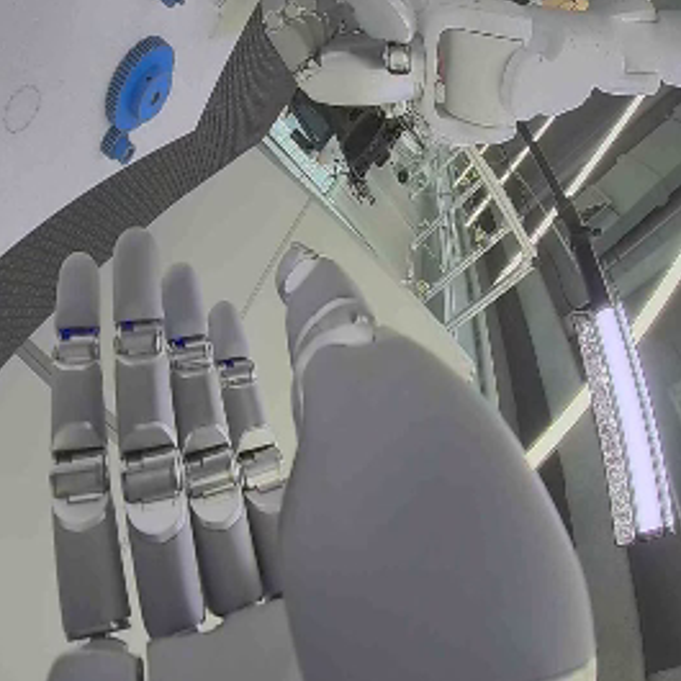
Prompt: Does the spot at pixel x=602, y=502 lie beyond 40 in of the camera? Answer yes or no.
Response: yes

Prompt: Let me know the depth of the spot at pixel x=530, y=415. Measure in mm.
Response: Its depth is about 2547 mm.

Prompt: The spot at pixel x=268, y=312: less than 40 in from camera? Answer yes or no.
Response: no

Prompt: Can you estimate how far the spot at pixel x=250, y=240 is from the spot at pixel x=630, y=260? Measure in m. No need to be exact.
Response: Estimated: 3.39 m.

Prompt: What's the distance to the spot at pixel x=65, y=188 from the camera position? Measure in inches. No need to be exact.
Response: Roughly 8 in.

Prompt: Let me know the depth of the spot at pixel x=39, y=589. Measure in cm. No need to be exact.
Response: Roughly 69 cm from the viewpoint.

